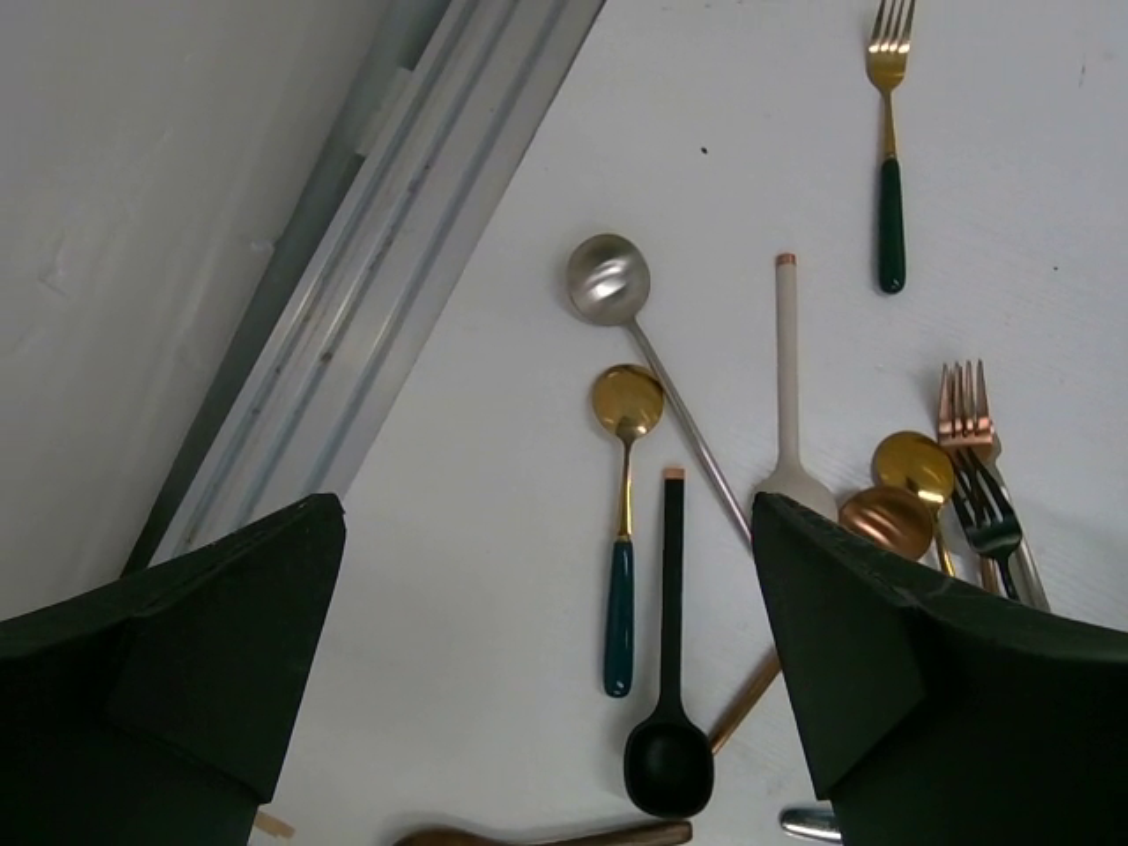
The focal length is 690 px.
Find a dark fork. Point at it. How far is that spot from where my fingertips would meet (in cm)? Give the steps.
Where the fingertips would meet: at (541, 508), depth ≈ 14.9 cm
Dark fork: at (989, 520), depth ≈ 36.8 cm
Ahead = object depth - fingertip depth = 36.8 - 14.9 = 21.9 cm
Right of the fingertips ≈ 23.2 cm
Down from the fingertips ≈ 3.1 cm
Distance = √(ahead² + right² + down²) = √(21.9² + 23.2² + 3.1²) = 32.1 cm
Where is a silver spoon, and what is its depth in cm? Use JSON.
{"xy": [608, 274], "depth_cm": 38.7}
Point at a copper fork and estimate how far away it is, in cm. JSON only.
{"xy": [964, 427], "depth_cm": 38.6}
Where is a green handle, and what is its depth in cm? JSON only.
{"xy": [890, 219], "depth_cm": 40.5}
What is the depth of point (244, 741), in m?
0.105
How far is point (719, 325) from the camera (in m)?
0.405
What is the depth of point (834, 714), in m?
0.102
